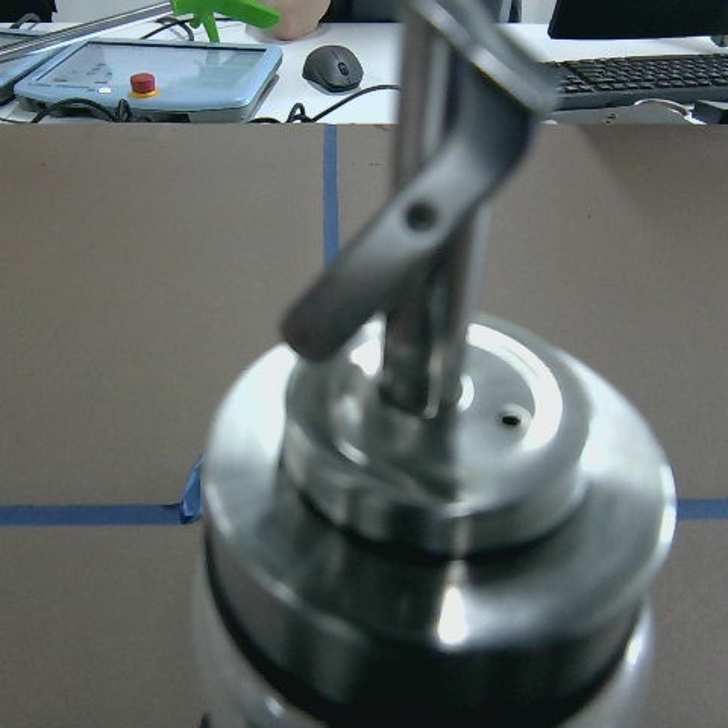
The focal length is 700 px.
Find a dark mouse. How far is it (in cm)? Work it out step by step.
Location: (332, 67)
Edges: (304, 69), (361, 69)
Size in pixels = 361 − 304 = 57 px
Actual size ≈ 7.9 cm
Depth = focal length × actual size ÷ size in pixels = 700 × 7.9 ÷ 57 = 97.0 cm
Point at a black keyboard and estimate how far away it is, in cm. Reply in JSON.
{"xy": [716, 76], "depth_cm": 94.2}
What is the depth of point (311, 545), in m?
0.13
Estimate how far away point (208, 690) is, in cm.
15.0
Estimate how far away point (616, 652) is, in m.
0.14
